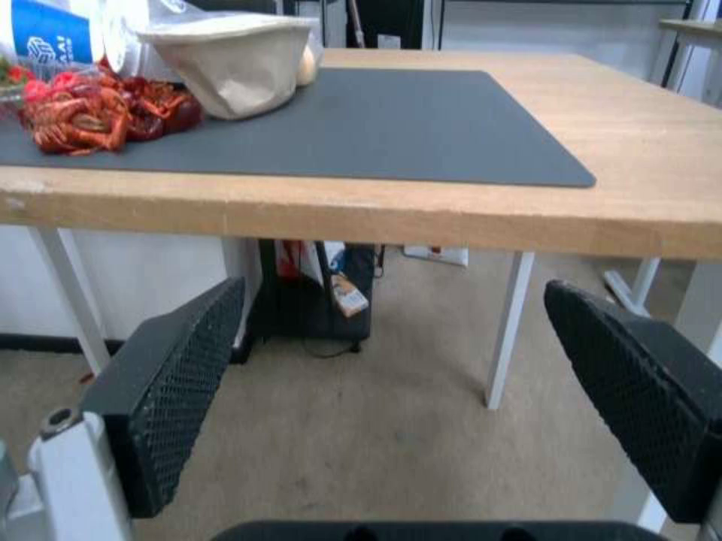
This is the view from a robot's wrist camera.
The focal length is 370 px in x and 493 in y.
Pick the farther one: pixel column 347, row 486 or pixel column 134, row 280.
Pixel column 134, row 280.

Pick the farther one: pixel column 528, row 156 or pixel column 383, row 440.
Pixel column 383, row 440.

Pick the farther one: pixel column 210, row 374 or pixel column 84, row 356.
Pixel column 84, row 356.

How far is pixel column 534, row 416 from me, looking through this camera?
1.052 m.

